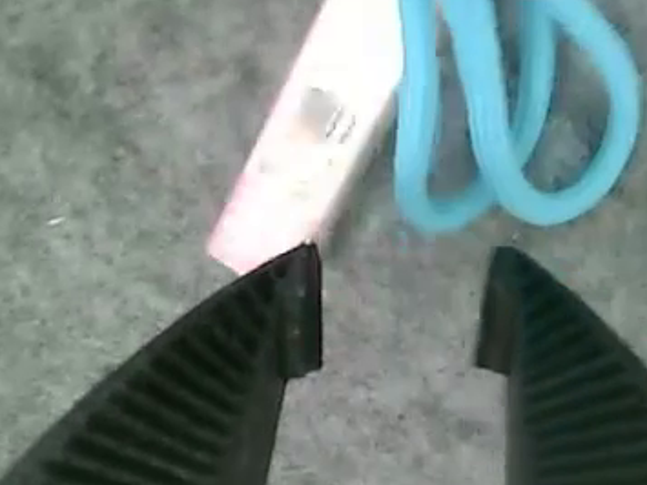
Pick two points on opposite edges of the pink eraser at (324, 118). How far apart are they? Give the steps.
Actual size ≈ 2.0 cm
Edge pixels: (278, 96), (379, 145)
Apparent size = √((379 - 278)² + (145 - 96)²) = 112 px
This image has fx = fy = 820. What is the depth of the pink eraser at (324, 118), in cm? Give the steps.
Distance = focal length × actual size / apparent size = 820 × 2.0 / 112 = 14.6 cm
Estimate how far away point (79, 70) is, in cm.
14.5
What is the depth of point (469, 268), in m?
0.160
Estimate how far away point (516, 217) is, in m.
0.156
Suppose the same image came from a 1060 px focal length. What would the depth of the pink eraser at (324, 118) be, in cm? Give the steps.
Distance = focal length × actual size / apparent size = 1060 × 2.0 / 112 = 18.9 cm
